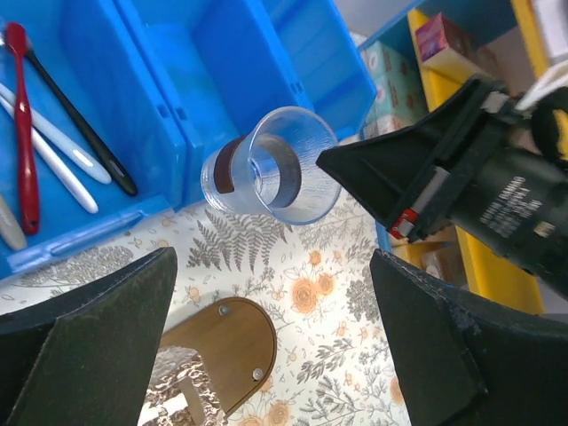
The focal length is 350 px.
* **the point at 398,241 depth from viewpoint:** 55.4 cm
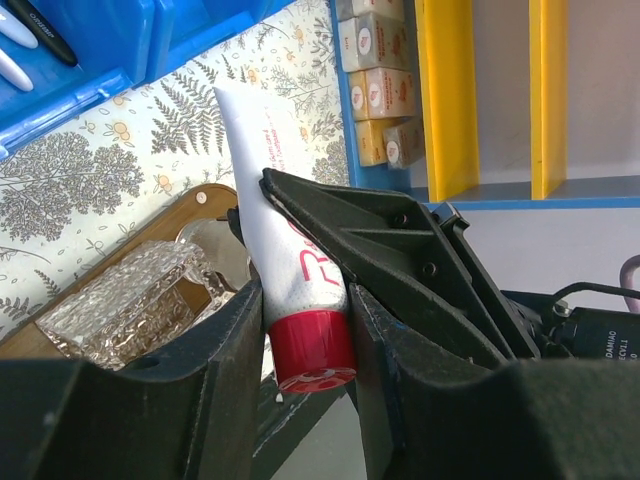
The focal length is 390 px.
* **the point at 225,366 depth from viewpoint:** 7.8 cm
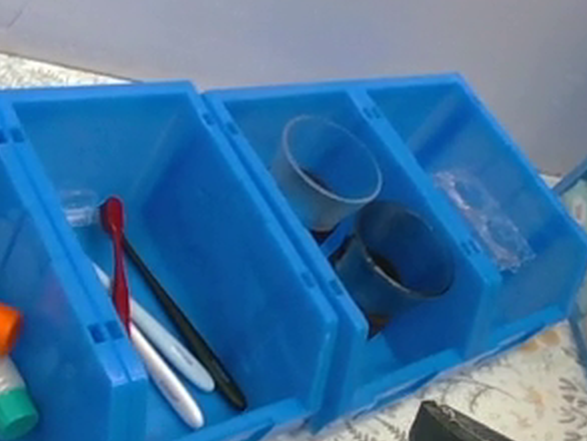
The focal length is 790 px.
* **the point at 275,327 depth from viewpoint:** 51.2 cm
